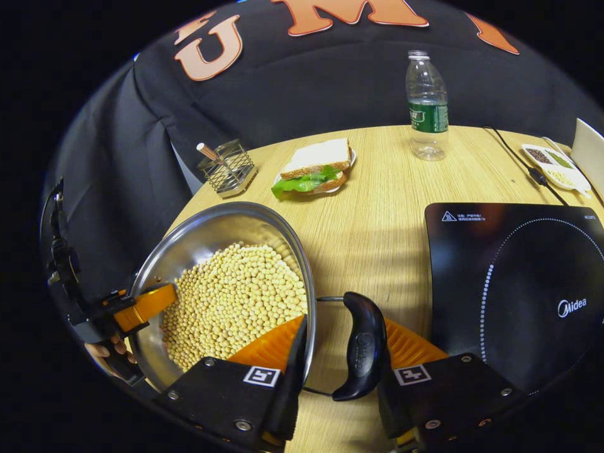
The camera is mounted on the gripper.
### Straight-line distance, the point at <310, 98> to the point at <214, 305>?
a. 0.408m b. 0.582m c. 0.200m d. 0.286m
b. 0.582m

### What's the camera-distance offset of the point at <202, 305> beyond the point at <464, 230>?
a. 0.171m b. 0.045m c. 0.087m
c. 0.087m

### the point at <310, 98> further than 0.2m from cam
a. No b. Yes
b. Yes

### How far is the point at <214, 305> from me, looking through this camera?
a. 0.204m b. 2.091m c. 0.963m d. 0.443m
a. 0.204m

